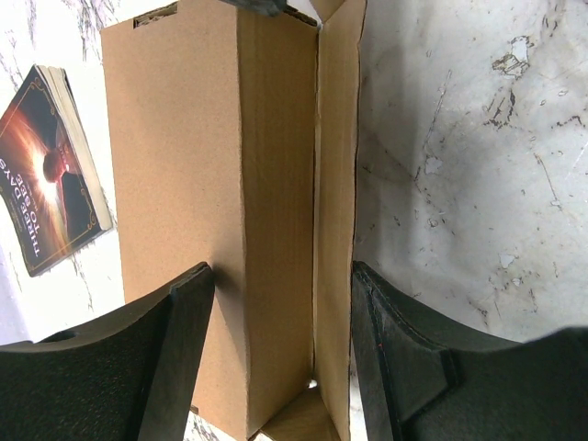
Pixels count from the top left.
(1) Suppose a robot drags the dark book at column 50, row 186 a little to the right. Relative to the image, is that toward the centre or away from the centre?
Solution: toward the centre
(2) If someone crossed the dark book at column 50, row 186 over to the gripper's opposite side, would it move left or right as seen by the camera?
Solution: right
